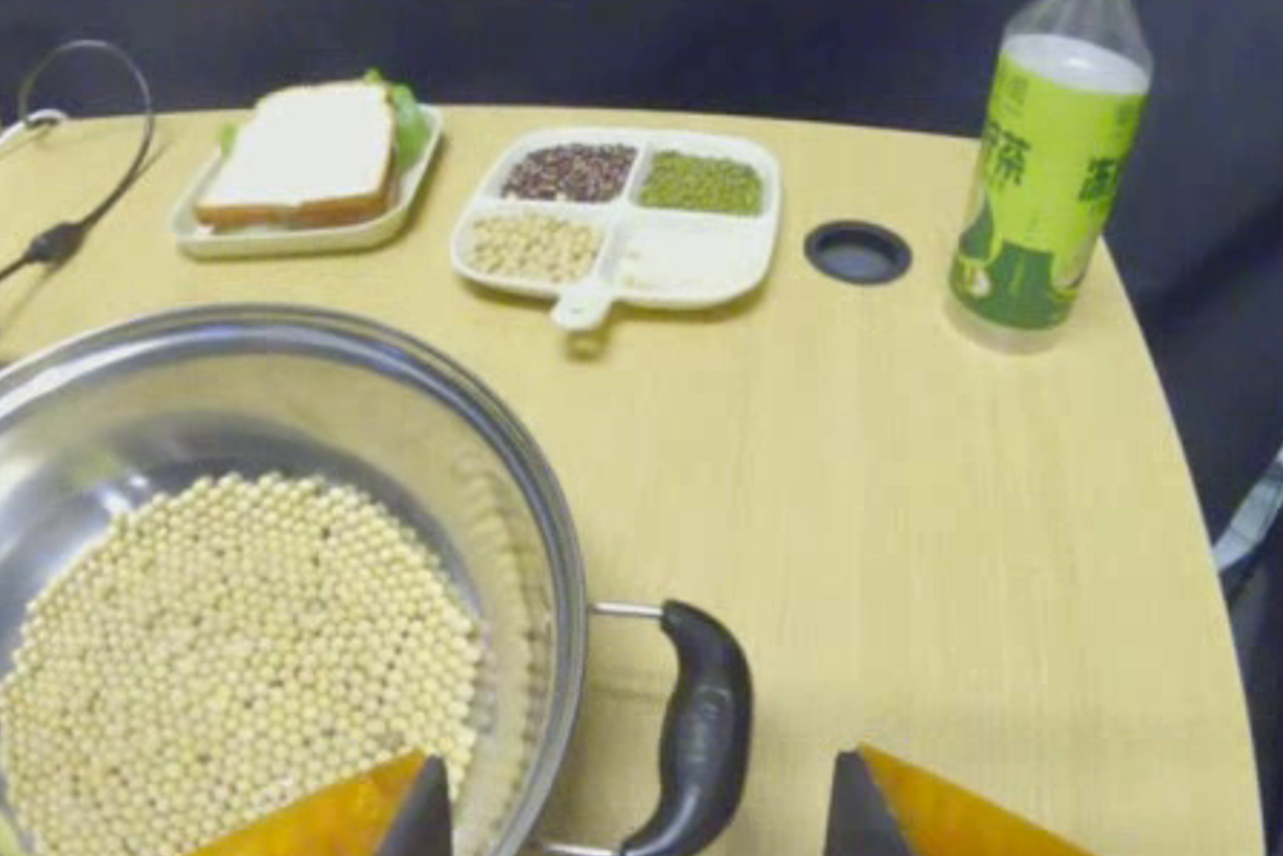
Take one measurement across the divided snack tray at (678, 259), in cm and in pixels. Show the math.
Actual span ≈ 17.0 cm
Edge pixels: (454, 229), (779, 229)
Apparent span = 779 − 454 = 325 px
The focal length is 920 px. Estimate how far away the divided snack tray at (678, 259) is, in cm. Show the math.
Distance from the camera = focal length × actual span ÷ apparent span = 920 × 17.0 ÷ 325 = 48.1 cm
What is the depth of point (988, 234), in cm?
37.2
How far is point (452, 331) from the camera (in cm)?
43.2
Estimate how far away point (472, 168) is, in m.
0.547
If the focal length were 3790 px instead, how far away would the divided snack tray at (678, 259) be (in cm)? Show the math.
Distance from the camera = focal length × actual span ÷ apparent span = 3790 × 17.0 ÷ 325 = 198.2 cm
